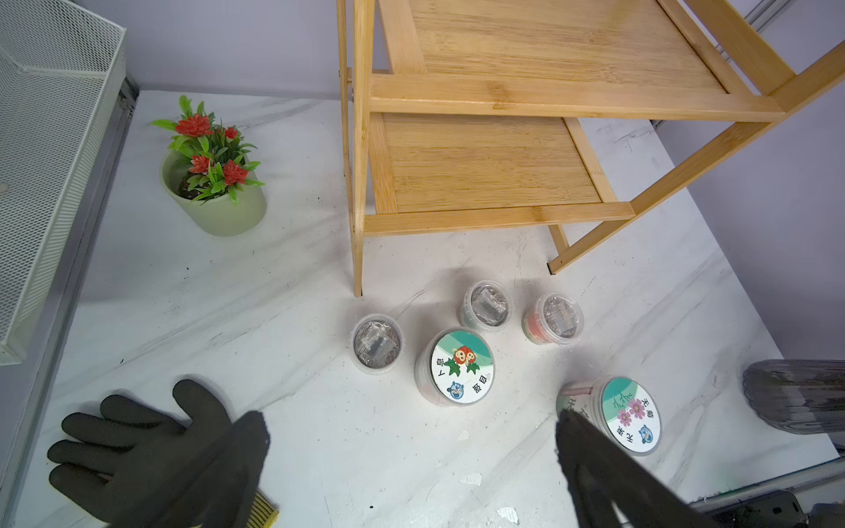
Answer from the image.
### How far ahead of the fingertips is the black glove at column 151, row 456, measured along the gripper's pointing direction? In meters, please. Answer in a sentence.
In the pointing direction, the distance still to close between the jaws and the black glove at column 151, row 456 is 0.128 meters.

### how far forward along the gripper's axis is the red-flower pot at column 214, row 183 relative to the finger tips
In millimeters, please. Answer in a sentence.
Measured along the approach axis, the fingertips are short of the red-flower pot at column 214, row 183 by 287 millimeters.

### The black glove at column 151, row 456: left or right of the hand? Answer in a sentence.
To grasp the black glove at column 151, row 456, the jaws have to slide left.

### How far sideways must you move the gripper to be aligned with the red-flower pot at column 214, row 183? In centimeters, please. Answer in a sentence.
To line the gripper up with the red-flower pot at column 214, row 183, it needs to move 23.5 centimeters left.

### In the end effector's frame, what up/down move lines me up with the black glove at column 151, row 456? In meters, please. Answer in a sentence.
The up/down move of the end effector in its own frame that lines it up with the black glove at column 151, row 456 is 0.226 meters down.

